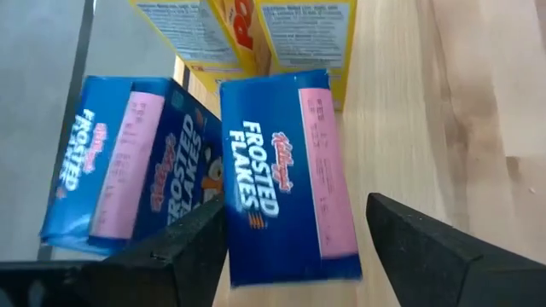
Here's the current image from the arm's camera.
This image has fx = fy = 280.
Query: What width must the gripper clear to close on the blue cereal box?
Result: Around 1.5 inches
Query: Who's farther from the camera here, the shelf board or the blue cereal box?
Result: The shelf board
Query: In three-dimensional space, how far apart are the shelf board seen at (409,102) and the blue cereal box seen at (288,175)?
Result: Around 6.4 inches
